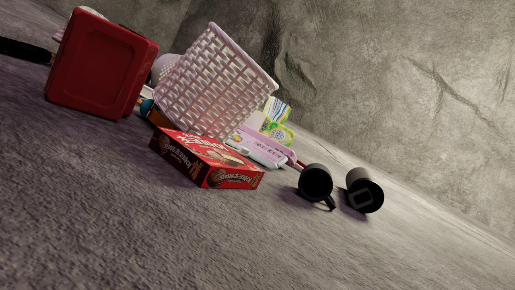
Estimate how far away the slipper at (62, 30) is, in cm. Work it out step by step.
Opposite edges: (51, 38), (102, 14)
Actual span across the view ≈ 12.3 cm
Apparent span = sqrt((102 - 51)^2 + (38 - 14)^2) = 56 px
Focal length ≈ 370 px
Depth = focal length * actual span / apparent span = 370 * 12.3 / 56 = 81.3 cm
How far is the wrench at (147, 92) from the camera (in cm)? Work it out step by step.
Opposite edges: (145, 85), (145, 98)
Actual span across the view ≈ 3.1 cm
Apparent span = 98 - 85 = 13 px
Depth = focal length * actual span / apparent span = 370 * 3.1 / 13 = 88.2 cm
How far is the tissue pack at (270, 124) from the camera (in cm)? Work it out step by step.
Opposite edges: (250, 116), (293, 139)
Actual span across the view ≈ 15.5 cm
Apparent span = sqrt((293 - 250)^2 + (139 - 116)^2) = 49 px
Depth = focal length * actual span / apparent span = 370 * 15.5 / 49 = 117.0 cm
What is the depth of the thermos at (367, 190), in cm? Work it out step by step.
Opposite edges: (362, 167), (362, 213)
Actual span across the view ≈ 12.5 cm
Apparent span = 213 - 167 = 46 px
Depth = focal length * actual span / apparent span = 370 * 12.5 / 46 = 100.5 cm
